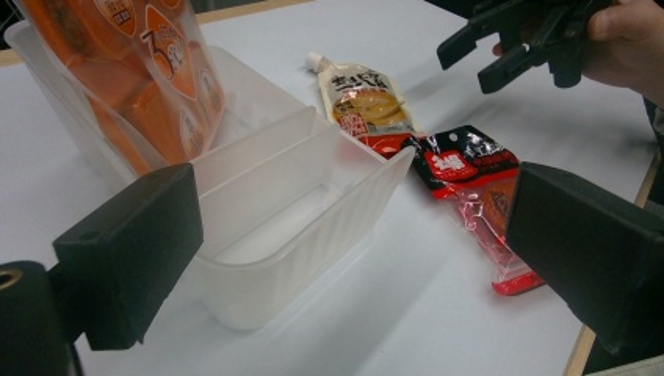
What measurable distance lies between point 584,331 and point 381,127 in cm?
21.8

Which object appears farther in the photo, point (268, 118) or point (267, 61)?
point (267, 61)

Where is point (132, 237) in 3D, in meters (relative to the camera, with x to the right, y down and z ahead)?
(-0.038, 0.009, 0.065)

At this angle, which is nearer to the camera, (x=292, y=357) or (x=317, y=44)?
(x=292, y=357)

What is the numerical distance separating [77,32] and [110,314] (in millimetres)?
145

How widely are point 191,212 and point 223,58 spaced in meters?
0.251

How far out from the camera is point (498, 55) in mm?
347

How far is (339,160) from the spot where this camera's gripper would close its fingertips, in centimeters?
14.9

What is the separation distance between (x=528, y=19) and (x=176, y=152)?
329 mm

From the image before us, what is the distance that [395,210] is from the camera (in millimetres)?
272

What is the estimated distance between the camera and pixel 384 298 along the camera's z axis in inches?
8.63

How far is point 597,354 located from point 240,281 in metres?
0.240

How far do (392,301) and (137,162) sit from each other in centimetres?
17.1

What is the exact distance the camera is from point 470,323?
0.216 metres

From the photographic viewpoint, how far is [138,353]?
179mm

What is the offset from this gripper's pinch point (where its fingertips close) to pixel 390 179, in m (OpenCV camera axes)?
(0.027, 0.000, 0.079)

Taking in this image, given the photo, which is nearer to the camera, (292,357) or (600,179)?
(292,357)

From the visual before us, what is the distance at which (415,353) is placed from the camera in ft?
0.651

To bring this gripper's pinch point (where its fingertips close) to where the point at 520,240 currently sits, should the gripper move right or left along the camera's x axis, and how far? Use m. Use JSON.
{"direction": "right", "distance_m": 0.039}

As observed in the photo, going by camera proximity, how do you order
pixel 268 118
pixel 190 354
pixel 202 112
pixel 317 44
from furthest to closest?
pixel 317 44 > pixel 268 118 > pixel 202 112 > pixel 190 354

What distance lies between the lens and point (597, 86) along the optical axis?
475 mm

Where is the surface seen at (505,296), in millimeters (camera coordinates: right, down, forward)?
(119, 75, 232)

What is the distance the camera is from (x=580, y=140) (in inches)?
14.96

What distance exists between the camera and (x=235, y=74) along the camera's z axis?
29.8cm

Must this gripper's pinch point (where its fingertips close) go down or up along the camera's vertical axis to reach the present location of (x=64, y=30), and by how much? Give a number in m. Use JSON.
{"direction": "up", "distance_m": 0.063}

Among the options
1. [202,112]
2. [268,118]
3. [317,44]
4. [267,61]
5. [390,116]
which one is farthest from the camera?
[317,44]

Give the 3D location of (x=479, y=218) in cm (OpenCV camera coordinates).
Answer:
(11.2, 2.3, 25.7)
